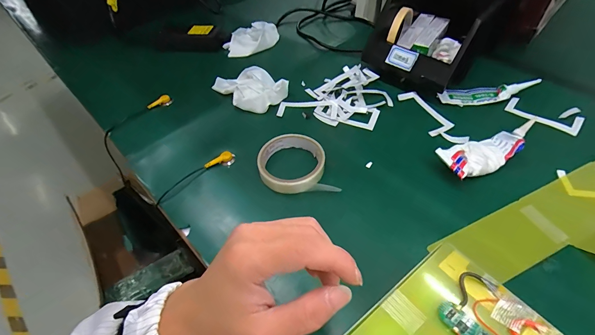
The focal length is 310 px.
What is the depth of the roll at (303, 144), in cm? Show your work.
Opposite edges: (257, 154), (341, 191)
Actual span ≈ 12.4 cm
Span in pixels = √((341 - 257)² + (191 - 154)²) = 92 px
Distance = focal length × actual span / span in pixels = 310 × 12.4 / 92 = 41.8 cm
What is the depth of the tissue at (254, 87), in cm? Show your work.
Opposite edges: (218, 77), (276, 105)
Actual span ≈ 11.3 cm
Span in pixels = √((276 - 218)² + (105 - 77)²) = 64 px
Distance = focal length × actual span / span in pixels = 310 × 11.3 / 64 = 54.7 cm
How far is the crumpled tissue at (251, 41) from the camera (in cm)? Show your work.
Opposite edges: (222, 48), (276, 26)
Actual span ≈ 12.5 cm
Span in pixels = √((276 - 222)² + (48 - 26)²) = 58 px
Distance = focal length × actual span / span in pixels = 310 × 12.5 / 58 = 66.8 cm
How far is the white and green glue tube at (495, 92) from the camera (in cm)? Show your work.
Opposite edges: (437, 94), (541, 82)
Actual span ≈ 17.0 cm
Span in pixels = √((541 - 437)² + (94 - 82)²) = 105 px
Distance = focal length × actual span / span in pixels = 310 × 17.0 / 105 = 50.2 cm
